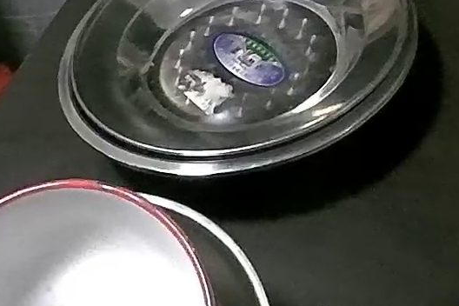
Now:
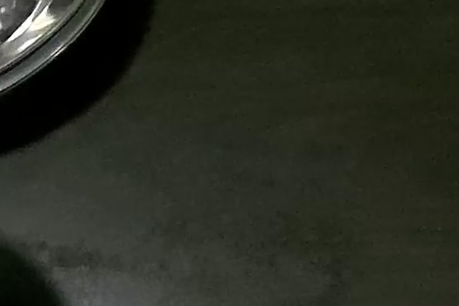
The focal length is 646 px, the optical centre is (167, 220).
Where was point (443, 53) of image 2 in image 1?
out of view
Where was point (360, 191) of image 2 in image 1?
out of view
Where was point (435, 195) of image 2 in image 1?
out of view
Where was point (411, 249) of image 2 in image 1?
out of view
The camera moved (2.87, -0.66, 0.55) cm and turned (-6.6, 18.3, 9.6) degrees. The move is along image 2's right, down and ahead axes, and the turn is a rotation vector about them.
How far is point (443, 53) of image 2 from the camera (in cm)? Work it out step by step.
In image 1: out of view, so can't triangulate
Depth by eye ~ 25.3 cm
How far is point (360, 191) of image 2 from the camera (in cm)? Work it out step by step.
In image 1: out of view, so can't triangulate
Depth by eye ~ 22.8 cm
